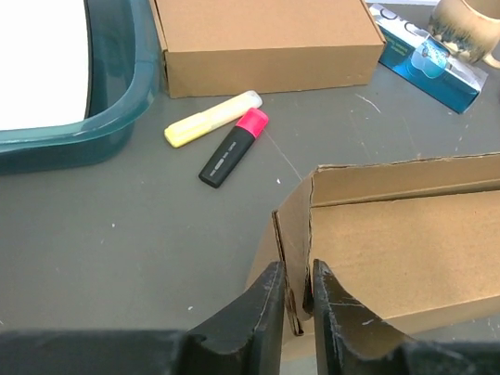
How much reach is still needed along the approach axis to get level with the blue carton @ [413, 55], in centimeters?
41.0 centimeters.
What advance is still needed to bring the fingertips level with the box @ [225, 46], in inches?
11.9 inches.
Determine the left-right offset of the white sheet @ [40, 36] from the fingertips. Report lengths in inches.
Left by 9.9 inches.
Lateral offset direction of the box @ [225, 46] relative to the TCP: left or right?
Left.
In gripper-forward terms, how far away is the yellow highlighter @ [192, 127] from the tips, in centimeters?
23.8 centimeters.
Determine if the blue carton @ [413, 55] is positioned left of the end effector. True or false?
False.
